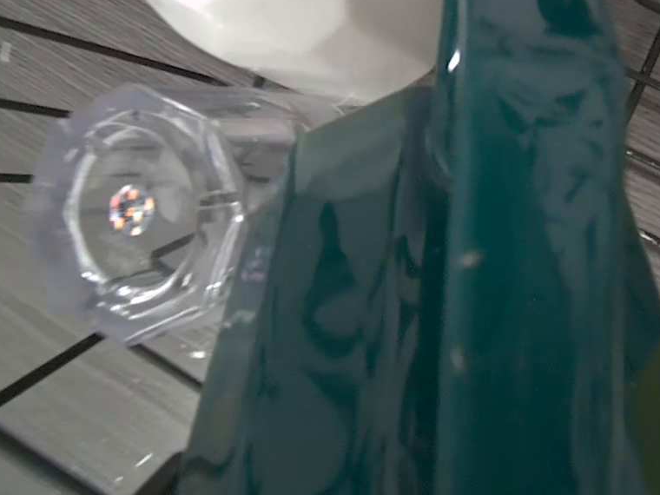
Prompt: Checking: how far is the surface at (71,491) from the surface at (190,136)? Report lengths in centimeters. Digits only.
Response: 10.5

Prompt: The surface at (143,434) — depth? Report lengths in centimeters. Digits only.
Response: 32.1

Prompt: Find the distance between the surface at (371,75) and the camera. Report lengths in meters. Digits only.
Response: 0.175

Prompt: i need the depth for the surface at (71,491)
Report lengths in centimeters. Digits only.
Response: 20.0

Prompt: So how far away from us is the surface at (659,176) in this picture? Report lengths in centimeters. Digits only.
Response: 21.2

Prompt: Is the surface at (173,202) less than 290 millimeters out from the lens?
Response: Yes

